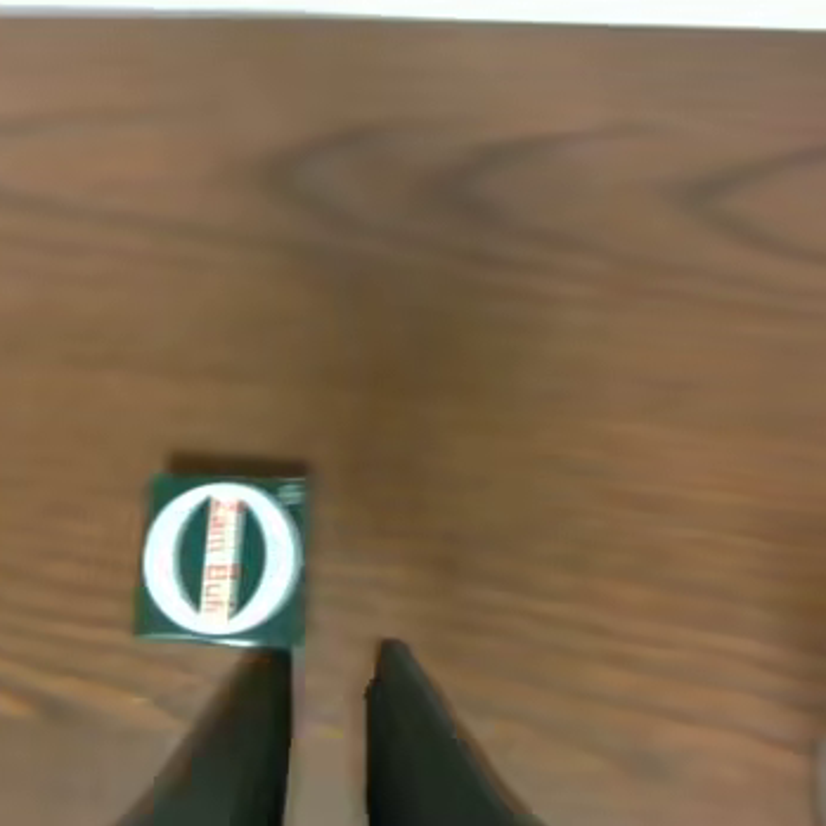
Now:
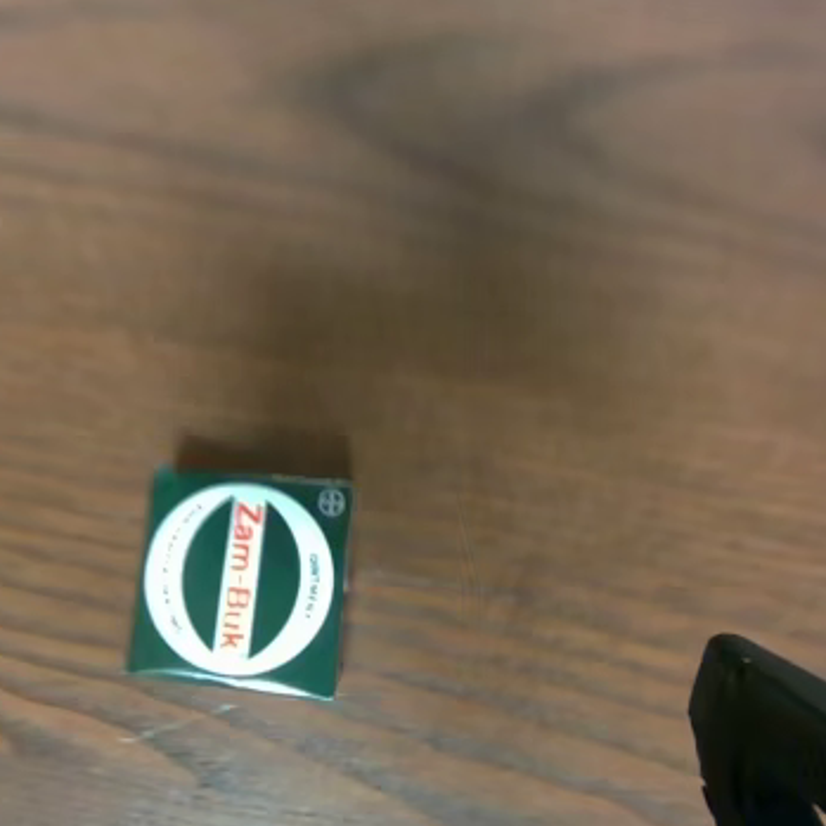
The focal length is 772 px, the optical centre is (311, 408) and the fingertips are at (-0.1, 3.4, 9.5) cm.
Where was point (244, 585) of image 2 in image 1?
[222, 562]
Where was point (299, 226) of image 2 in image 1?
[258, 280]
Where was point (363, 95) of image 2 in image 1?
[309, 175]
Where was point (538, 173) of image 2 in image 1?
[450, 231]
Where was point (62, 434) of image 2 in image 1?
[71, 454]
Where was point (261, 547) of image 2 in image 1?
[234, 532]
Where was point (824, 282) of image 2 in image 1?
[678, 307]
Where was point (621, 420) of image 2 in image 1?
[521, 421]
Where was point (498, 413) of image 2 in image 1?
[423, 421]
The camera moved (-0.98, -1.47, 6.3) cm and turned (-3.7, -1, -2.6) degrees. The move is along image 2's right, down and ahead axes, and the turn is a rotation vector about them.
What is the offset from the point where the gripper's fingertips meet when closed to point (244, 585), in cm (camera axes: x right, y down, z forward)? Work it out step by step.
Match in image 1: (222, 562)
Lens distortion: small
Corrected for the turn = (222, 562) rotated by (3.7, 1, 2.6) degrees = (231, 507)
Parallax in y = 507 − 585 = -78 px
Pixels from centre = 507 − 408 = 99 px
Depth = (focal length × move down − pixels from centre × move ahead) / parallax = (772 × (-1.47) − 99 × 6.3) / (-78) = (-1134.84 − 623.7) / (-78) = -1758.54 / (-78) = 22.5 cm
Right of the camera = (x − centre x) × depth / focal length = (244 − 311) × 22.5 / 772 = -2.0 cm
Down from the camera = (y − centre y) × depth / focal length = (585 − 408) × 22.5 / 772 = 5.2 cm
From the fingertips = (right, down, depth) − fingertips = (-2.0, 5.2, 22.5) − (-0.1, 3.4, 9.5) = (-1.9, 1.8, 13.0) cm
Between the fingers? no
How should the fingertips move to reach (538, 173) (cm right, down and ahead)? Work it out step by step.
Match in image 1: (450, 231)
Lens distortion: small
Corrected for the turn = (450, 231) rotated by (3.7, 1, 2.6) degrees = (476, 184)
Parallax in x = 476 − 538 = -62 px
Pixels from centre = 476 − 311 = 165 px
Depth = (focal length × move right − pixels from centre × move ahead) / parallax = (772 × (-0.98) − 165 × 6.3) / (-62) = (-756.56 − 1039.5) / (-62) = -1796.06 / (-62) = 29.0 cm
Right of the camera = (x − centre x) × depth / focal length = (538 − 311) × 29.0 / 772 = 8.5 cm
Down from the camera = (y − centre y) × depth / focal length = (173 − 408) × 29.0 / 772 = -8.8 cm
From the fingertips = (right, down, depth) − fingertips = (8.5, -8.8, 29.0) − (-0.1, 3.4, 9.5) = (8.6, -12.2, 19.5) cm
Between the fingers? no
